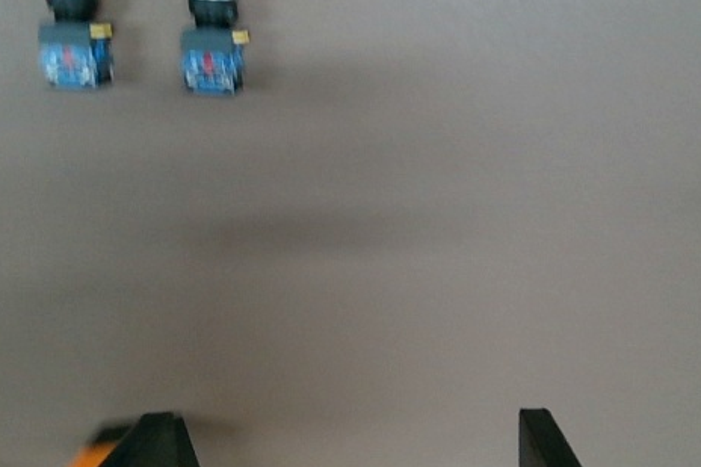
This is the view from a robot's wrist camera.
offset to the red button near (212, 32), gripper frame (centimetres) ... left 10; up 15; forward 23
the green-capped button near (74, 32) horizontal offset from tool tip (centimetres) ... left 18
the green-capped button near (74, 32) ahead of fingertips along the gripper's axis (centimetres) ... 23
